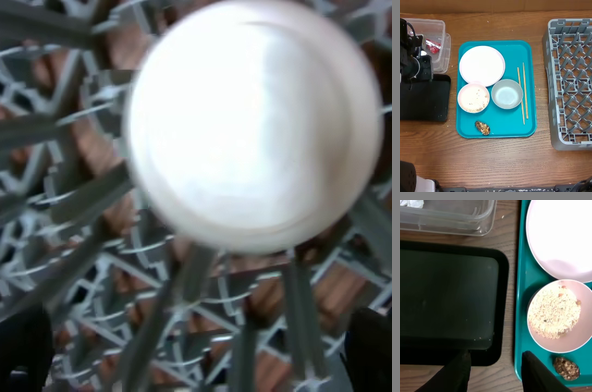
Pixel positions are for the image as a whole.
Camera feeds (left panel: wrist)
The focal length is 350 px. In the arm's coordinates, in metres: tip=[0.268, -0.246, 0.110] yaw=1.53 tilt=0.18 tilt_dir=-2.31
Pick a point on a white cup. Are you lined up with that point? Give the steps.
White cup: at (254, 120)
Spot straight below the gripper: (224, 202)
Offset right in the picture ≈ 0.013 m
Offset up in the picture ≈ 0.055 m
Picture right, in the arm's axes = (cos(yaw), sin(yaw)) = (cos(1.53), sin(1.53)) = (0.041, 0.999)
Picture up, in the arm's axes = (-sin(yaw), cos(yaw)) = (-0.999, 0.041)
Move = offset right × picture right + offset up × picture up = 0.013 × (0.041, 0.999) + 0.055 × (-0.999, 0.041) = (-0.054, 0.015) m
Target = tip + move = (0.268, -0.246) + (-0.054, 0.015) = (0.214, -0.231) m
Distance to move = √((-0.054)² + 0.015²) = 0.056 m
Lined up (within 0.02 m)? 0.056 ≥ 0.02, so no
